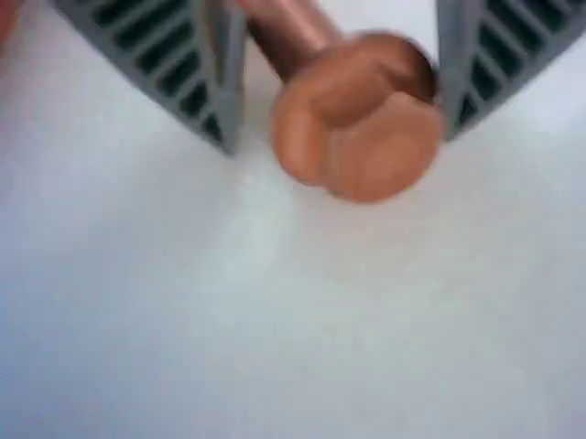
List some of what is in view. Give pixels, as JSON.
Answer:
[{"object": "copper bolt", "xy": [352, 128]}]

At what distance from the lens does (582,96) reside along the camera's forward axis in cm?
12.3
